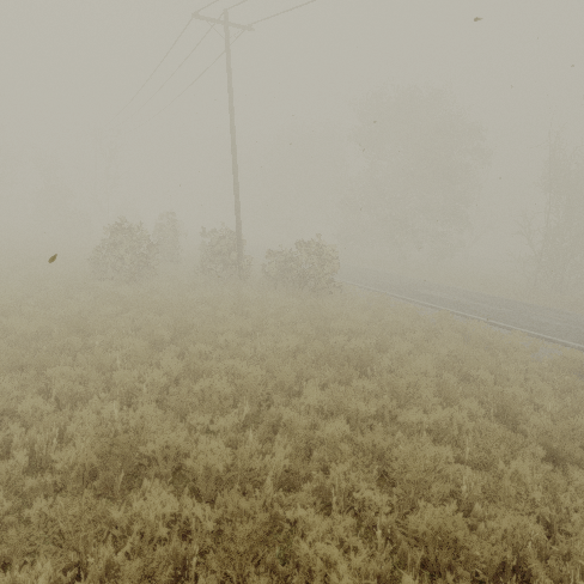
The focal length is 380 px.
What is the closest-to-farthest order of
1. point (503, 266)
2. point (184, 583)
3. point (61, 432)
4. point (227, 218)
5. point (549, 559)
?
point (184, 583), point (549, 559), point (61, 432), point (503, 266), point (227, 218)

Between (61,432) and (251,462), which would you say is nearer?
(251,462)

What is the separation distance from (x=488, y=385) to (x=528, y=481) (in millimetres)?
3388

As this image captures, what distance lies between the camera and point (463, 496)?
5511 millimetres

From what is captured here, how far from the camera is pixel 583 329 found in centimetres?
1559

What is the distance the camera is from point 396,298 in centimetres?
1957

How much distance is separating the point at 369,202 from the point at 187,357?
29315 millimetres

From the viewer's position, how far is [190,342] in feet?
31.0

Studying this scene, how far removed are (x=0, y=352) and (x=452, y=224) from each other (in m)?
32.8

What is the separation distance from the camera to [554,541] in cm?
503

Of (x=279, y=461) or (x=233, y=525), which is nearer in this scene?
(x=233, y=525)

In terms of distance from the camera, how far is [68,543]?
4.07 meters

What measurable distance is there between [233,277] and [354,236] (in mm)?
20540

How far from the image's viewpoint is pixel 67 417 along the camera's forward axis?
614 cm

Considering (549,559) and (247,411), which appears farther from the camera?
(247,411)

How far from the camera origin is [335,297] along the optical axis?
54.0 ft

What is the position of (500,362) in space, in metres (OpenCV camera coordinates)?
(5.86, 1.91, 11.13)

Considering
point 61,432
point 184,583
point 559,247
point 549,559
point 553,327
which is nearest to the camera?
point 184,583

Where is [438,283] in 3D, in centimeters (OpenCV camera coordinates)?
(1021, -75, 2705)

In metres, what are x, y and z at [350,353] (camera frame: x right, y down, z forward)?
(1.42, 1.47, 9.66)

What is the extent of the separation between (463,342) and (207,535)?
9.94 meters
